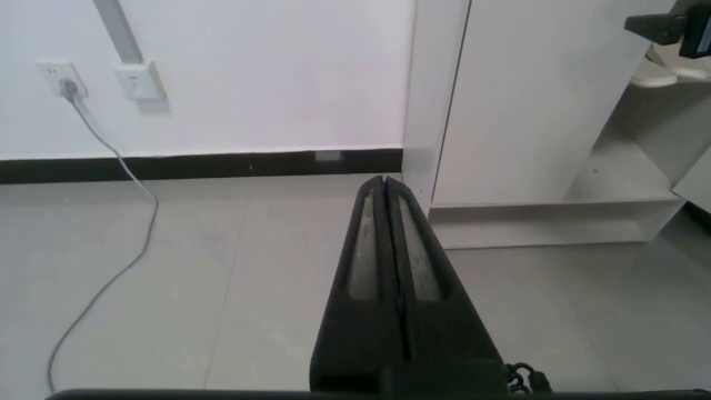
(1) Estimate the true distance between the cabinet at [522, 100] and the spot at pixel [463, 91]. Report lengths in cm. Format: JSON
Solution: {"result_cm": 8.3}
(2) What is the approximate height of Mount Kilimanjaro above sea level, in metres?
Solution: About 5,895 metres
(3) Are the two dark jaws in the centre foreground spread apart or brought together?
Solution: Brought together
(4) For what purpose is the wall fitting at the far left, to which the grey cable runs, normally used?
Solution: It is normally used to supply mains electricity to electrical devices.
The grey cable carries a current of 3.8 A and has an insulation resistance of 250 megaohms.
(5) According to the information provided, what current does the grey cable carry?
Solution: 3.8 A
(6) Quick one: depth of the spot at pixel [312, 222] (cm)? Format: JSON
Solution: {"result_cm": 75.2}
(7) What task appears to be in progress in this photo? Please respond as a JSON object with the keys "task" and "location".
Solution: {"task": "appears to be reaching for or handling pale items on a shelf", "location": "white cabinet on the right"}
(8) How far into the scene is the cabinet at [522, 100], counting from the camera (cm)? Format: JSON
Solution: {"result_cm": 47.0}
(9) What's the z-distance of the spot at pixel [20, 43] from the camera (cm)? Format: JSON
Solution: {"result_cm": 63.0}
